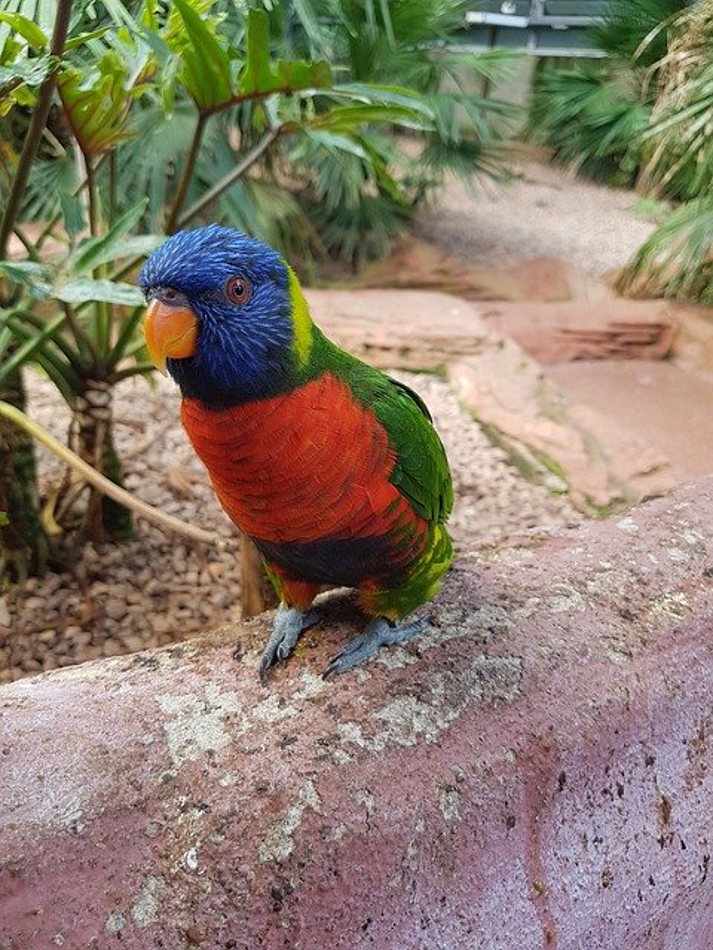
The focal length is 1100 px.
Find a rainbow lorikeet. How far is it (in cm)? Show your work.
Position in the image: (300, 440)
Opposite edges: (180, 235), (412, 631)
Span in the image = sqrt((412 - 180)^2 + (631 - 235)^2) = 459 px
True span ≈ 16.5 cm
Depth = focal length * true span / span in the image = 1100 * 16.5 / 459 = 39.5 cm
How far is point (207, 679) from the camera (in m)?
0.430
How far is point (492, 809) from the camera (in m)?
0.402
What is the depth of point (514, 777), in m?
0.409
